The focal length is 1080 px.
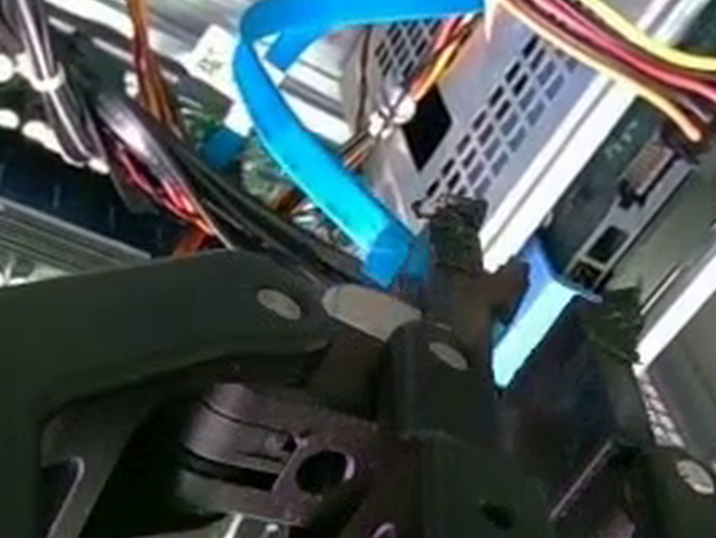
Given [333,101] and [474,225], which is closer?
[474,225]

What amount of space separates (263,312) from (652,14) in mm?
119

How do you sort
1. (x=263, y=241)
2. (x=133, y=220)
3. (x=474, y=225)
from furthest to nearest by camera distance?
(x=133, y=220)
(x=263, y=241)
(x=474, y=225)

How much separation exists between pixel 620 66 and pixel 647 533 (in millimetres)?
96

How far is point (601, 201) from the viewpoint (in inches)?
8.02

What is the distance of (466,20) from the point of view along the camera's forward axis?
257 mm

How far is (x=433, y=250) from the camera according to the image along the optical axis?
0.478 ft

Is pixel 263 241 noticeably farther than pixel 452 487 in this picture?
Yes

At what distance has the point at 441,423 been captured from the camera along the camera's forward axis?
0.105 m

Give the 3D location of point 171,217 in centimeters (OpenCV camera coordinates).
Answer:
(-5.2, -1.4, 30.6)

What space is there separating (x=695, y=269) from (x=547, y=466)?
0.305 feet

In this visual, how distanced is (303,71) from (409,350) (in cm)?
22.8

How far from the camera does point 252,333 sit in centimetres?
10.2

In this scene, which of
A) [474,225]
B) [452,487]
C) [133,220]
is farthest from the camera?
[133,220]

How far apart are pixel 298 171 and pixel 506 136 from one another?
0.237 ft

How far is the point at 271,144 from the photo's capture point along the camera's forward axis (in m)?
0.171

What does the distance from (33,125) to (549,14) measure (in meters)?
0.177

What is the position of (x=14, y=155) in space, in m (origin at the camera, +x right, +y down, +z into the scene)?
(-0.097, -0.031, 0.315)

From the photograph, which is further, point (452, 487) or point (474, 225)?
point (474, 225)

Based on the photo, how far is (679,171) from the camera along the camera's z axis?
0.654 feet

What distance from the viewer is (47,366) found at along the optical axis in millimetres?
86

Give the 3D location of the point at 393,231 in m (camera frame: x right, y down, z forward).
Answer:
(0.005, -0.005, 0.161)

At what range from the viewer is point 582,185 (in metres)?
0.206
